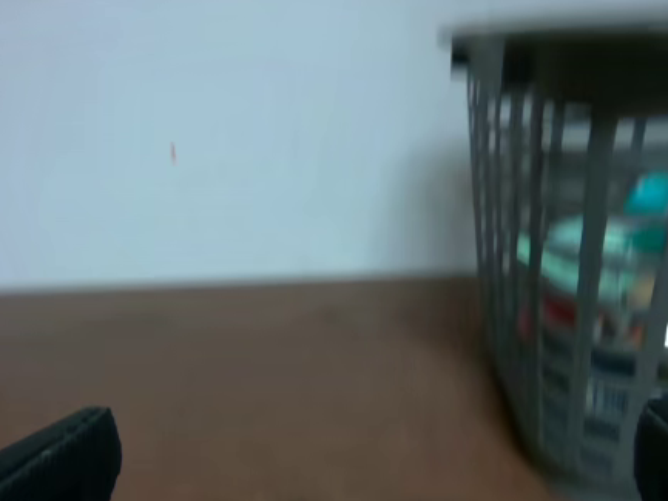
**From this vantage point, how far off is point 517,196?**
Estimated at 269 millimeters.

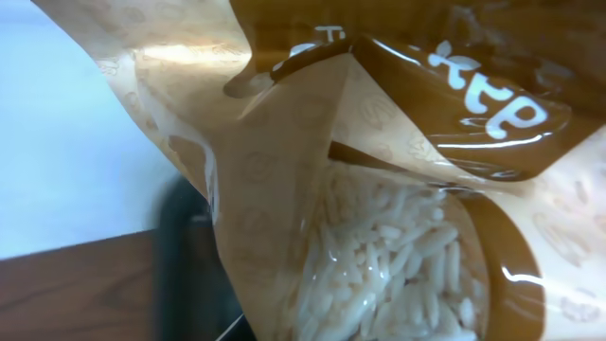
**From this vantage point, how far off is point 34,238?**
Estimated at 448 millimeters.

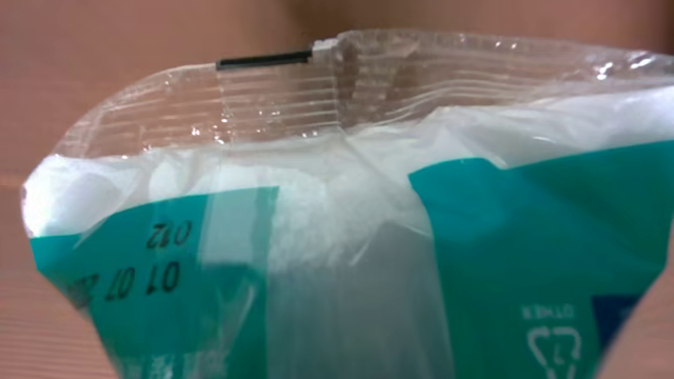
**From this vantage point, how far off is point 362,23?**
Estimated at 245 millimeters.

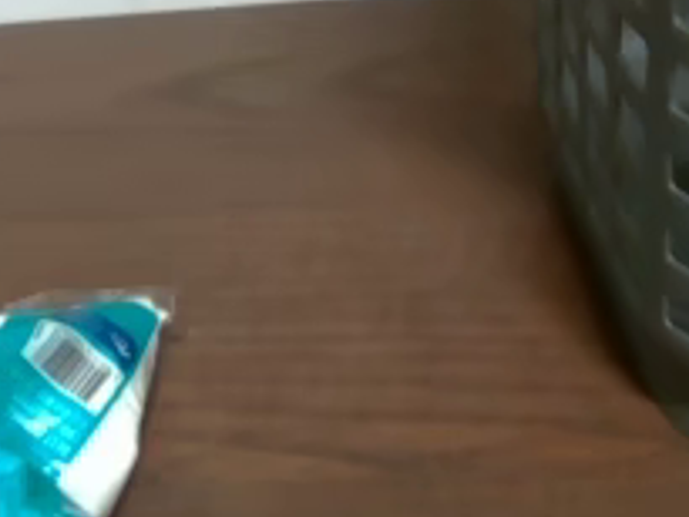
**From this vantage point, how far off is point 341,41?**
Estimated at 569 millimeters.

